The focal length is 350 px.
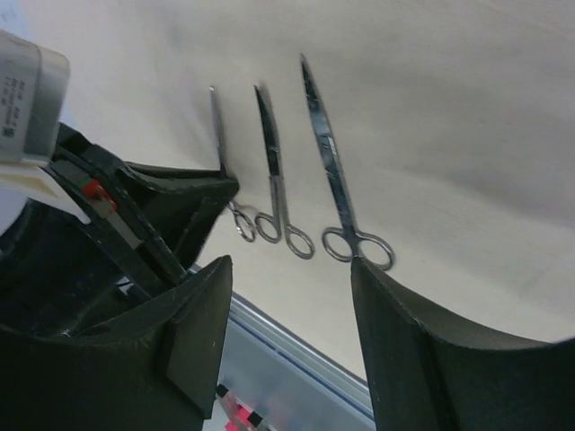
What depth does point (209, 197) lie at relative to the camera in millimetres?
241

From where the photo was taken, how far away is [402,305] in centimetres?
9.0

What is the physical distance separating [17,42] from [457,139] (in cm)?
16.3

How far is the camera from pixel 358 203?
20.5 centimetres

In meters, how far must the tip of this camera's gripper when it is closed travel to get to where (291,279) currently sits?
0.17

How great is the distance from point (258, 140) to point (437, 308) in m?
0.17

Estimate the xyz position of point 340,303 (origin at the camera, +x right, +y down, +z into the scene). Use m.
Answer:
(0.037, 0.066, 0.284)

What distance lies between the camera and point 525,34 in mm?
111

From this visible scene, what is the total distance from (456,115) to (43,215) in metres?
0.19

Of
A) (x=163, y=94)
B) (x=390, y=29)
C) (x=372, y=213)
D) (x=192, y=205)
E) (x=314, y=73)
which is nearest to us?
(x=390, y=29)

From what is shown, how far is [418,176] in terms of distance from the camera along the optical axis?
16.8 cm

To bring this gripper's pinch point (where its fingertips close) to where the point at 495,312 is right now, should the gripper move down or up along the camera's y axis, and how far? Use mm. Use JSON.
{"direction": "down", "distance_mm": 31}

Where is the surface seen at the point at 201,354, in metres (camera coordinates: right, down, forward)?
(-0.026, 0.038, 0.099)

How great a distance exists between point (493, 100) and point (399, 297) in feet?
0.28

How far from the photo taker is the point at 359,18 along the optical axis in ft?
0.46

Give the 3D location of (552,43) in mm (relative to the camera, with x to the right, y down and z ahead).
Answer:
(80, -55, 108)

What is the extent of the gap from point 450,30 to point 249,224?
0.21 meters

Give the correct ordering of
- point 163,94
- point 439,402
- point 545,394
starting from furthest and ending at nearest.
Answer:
1. point 163,94
2. point 439,402
3. point 545,394

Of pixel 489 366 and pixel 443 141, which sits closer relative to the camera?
pixel 489 366

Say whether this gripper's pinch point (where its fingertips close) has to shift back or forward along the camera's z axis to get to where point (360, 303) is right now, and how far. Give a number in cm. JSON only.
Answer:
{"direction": "back", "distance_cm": 2.2}

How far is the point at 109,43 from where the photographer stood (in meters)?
0.26

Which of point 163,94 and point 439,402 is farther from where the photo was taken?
point 163,94

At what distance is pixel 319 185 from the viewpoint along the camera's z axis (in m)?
0.21

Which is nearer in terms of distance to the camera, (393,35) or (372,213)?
(393,35)

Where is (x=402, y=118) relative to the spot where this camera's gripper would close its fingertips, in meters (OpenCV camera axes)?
(0.048, -0.063, 0.005)

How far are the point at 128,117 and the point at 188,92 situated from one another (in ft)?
0.35

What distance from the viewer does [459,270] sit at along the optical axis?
187 millimetres
